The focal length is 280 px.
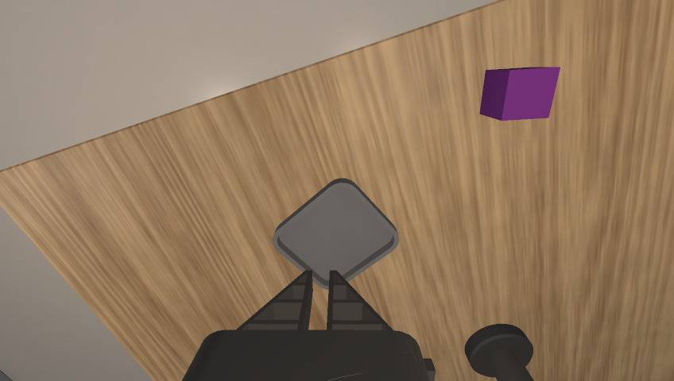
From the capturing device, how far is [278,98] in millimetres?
281

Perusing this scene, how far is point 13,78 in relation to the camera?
3.055ft

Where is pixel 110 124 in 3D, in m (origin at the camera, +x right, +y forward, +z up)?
(-0.796, 0.990, 0.233)

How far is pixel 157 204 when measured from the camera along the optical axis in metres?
0.327

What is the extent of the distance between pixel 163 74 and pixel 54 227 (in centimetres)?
76.3

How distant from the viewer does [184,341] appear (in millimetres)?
416

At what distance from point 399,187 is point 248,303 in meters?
0.258

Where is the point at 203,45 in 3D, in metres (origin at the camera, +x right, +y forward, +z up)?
(-0.422, 0.894, 0.460)

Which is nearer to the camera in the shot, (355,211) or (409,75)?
(409,75)

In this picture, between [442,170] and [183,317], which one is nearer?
[442,170]

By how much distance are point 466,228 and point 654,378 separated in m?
0.448

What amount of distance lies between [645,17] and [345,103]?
0.280 meters

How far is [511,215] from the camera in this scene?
0.334 meters

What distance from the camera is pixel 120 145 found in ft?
0.982

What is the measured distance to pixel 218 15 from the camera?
86.2cm

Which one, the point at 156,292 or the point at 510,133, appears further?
the point at 156,292

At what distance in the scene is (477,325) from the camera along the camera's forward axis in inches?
15.92
